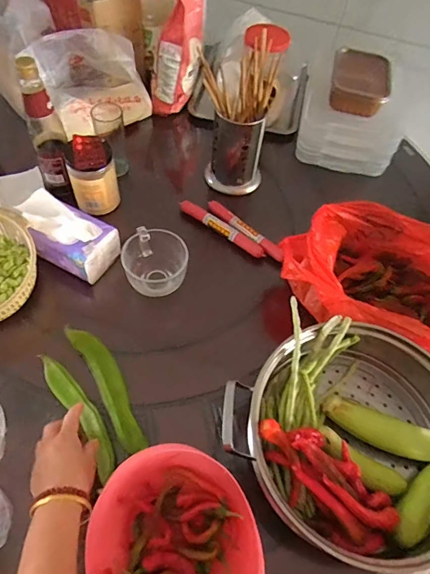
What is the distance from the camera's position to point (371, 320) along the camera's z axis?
58.9 cm

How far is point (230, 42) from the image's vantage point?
88.6 centimetres

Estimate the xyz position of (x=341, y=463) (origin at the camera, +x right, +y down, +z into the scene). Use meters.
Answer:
(0.162, 0.225, 0.514)

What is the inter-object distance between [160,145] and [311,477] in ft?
2.736

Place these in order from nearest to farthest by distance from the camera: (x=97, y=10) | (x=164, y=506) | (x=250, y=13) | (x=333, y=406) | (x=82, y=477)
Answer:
(x=82, y=477)
(x=164, y=506)
(x=333, y=406)
(x=97, y=10)
(x=250, y=13)

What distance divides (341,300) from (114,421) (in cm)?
37.0

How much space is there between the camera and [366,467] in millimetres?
531

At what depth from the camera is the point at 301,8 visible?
1.194 m

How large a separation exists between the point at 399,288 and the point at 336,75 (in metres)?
0.586

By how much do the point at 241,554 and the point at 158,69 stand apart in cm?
89.6

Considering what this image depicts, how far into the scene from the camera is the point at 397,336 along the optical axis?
58.3 centimetres

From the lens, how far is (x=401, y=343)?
0.586 m

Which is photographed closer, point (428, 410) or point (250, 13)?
point (428, 410)

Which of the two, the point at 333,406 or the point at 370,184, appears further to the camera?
the point at 370,184

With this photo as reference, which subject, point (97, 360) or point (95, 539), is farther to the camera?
point (97, 360)

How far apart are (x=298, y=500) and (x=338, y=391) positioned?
6.94 inches

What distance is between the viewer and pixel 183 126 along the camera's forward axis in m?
1.002

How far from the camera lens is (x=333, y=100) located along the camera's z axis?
859 mm

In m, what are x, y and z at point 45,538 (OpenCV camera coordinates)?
(-0.152, 0.226, 0.362)

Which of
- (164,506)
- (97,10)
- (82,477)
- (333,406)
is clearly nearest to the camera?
(82,477)

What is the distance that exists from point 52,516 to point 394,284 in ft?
1.938

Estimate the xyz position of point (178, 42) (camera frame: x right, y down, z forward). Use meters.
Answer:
(-0.074, -0.497, 0.820)

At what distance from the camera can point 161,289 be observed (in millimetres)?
674
